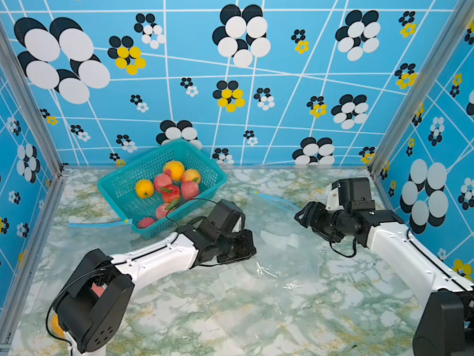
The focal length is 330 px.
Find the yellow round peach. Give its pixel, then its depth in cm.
(144, 188), 110.2 cm
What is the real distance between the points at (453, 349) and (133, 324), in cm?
68.1
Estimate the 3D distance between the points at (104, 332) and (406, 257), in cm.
48.5
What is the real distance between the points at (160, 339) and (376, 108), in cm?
96.8
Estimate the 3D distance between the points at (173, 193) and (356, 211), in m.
0.563
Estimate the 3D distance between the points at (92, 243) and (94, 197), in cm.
19.0
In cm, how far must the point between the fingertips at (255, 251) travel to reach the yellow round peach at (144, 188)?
43.3
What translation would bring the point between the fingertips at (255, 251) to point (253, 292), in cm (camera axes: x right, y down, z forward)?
0.1, 11.9, 4.3
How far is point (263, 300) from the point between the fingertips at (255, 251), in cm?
14.5
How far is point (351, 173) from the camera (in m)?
1.206
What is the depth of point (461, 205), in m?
0.871
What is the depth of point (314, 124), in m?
1.136
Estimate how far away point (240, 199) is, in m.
1.139
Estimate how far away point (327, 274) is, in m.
0.961
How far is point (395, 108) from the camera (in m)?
1.075
